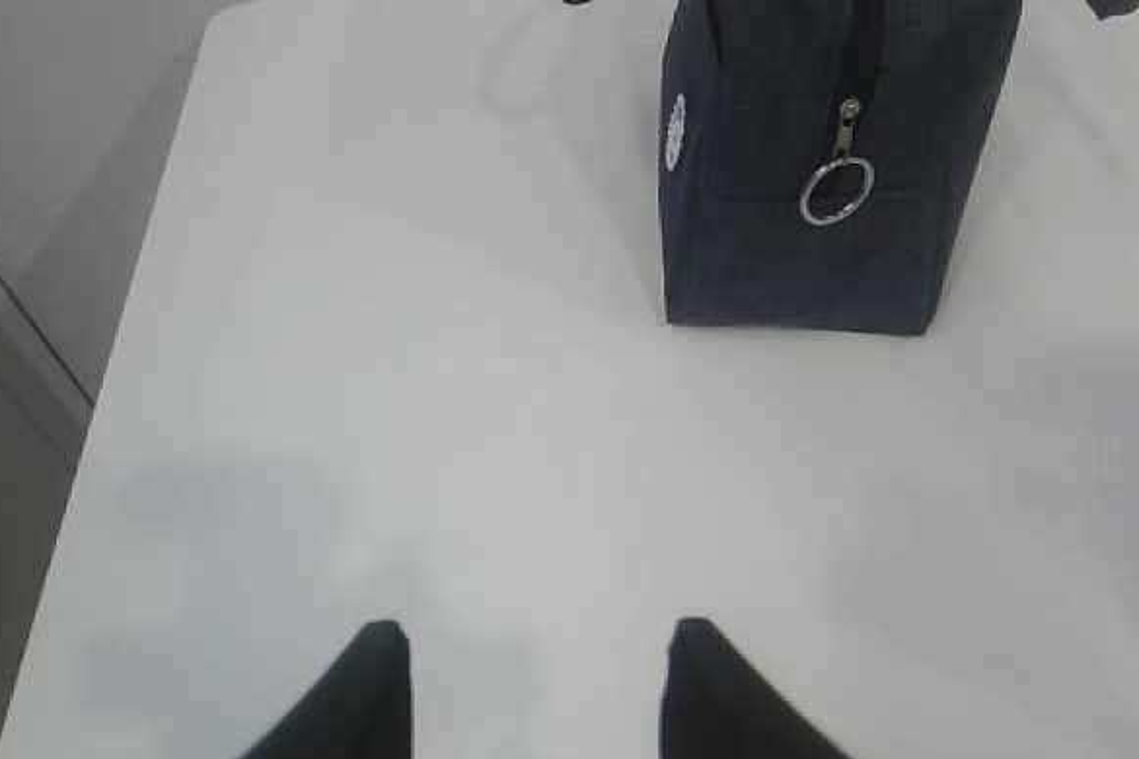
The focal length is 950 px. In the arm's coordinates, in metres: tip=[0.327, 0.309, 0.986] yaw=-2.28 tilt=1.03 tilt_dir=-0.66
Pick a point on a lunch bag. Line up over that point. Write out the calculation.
Lunch bag: at (808, 176)
Spot straight below the gripper: below the picture
Error right in the picture ≈ 0.101 m
Error up in the picture ≈ 0.272 m
Picture right, in the arm's axes = (cos(yaw), sin(yaw)) = (cos(-2.28), sin(-2.28)) = (-0.651, -0.759)
Picture up, in the arm's axes = (-sin(yaw), cos(yaw)) = (0.759, -0.651)
Move = error right × picture right + error up × picture up = 0.101 × (-0.651, -0.759) + 0.272 × (0.759, -0.651) = (0.141, -0.254) m
Target = tip + move = (0.327, 0.309) + (0.141, -0.254) = (0.468, 0.055) m
Distance to move = √(0.141² + (-0.254)²) = 0.291 m
Already lined up (within 0.02 m)? 0.291 ≥ 0.02, so no
